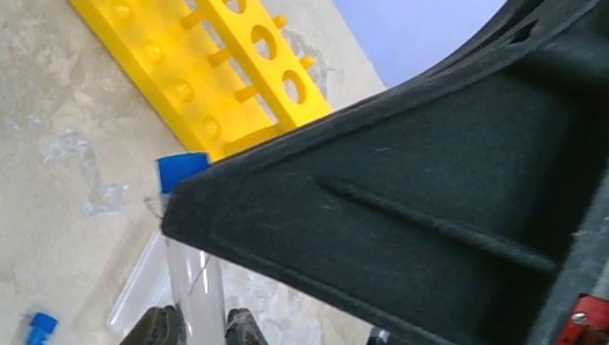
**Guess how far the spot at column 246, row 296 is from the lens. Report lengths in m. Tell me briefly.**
The spot at column 246, row 296 sits about 0.403 m away.

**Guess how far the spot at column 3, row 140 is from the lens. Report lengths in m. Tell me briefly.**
The spot at column 3, row 140 sits about 0.300 m away.

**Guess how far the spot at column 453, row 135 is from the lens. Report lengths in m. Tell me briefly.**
The spot at column 453, row 135 sits about 0.121 m away.

